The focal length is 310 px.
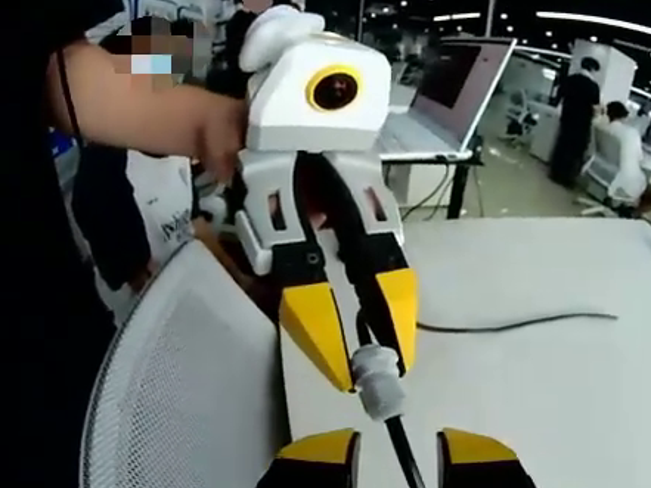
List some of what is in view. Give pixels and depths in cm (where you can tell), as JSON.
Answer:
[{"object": "gland", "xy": [378, 384], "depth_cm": 11.1}, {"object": "thin black cable", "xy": [412, 481]}, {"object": "mesh chair", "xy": [176, 417]}]

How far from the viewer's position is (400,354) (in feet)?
0.414

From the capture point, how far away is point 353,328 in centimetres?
38.9

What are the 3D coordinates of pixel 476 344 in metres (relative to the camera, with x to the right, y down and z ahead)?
(0.190, 0.127, 0.351)

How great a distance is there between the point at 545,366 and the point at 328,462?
1.229 feet

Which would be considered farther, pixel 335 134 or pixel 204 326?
pixel 204 326

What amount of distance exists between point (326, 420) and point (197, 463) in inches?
5.66

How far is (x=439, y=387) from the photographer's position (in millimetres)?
307

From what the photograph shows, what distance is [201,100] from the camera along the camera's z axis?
22.3 centimetres

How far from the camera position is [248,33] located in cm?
13.9

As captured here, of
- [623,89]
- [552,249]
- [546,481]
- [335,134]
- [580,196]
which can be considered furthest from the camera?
[623,89]

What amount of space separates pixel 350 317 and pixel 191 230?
19.16 inches

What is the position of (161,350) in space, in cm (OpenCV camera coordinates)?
(-14.5, 8.4, 23.2)

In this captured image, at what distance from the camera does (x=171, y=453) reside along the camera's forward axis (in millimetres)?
186

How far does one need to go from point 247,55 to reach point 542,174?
12.078 feet

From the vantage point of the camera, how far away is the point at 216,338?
29.8 centimetres

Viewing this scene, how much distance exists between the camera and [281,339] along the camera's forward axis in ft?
1.258
